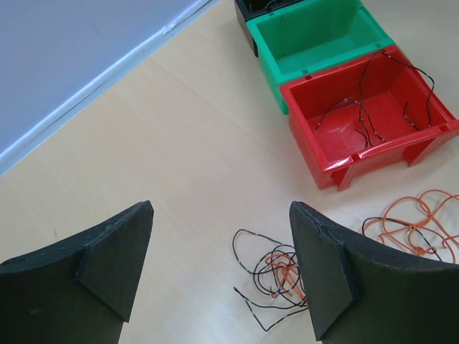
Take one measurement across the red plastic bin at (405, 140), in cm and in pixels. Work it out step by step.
True size ≈ 12.8 cm
Edge pixels: (352, 61), (388, 164)
Size in pixels = sqrt((388 - 352)^2 + (164 - 61)^2) = 109 px
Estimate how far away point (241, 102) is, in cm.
41.9
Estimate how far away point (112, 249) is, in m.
0.099
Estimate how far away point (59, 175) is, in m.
0.423
